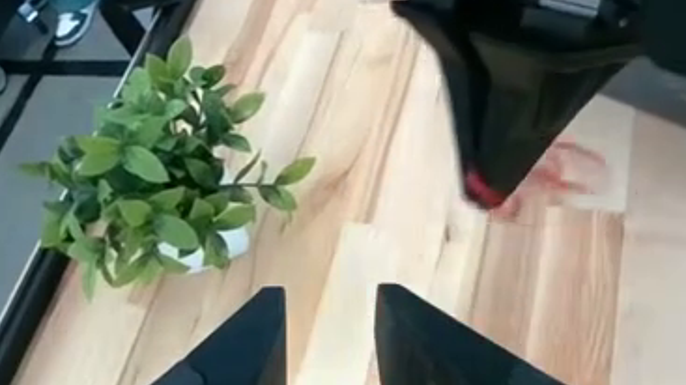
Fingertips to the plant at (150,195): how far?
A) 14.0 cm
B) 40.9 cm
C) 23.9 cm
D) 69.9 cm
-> C
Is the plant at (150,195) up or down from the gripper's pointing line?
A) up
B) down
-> B
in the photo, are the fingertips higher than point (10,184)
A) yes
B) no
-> B
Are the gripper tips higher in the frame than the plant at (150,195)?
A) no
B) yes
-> A
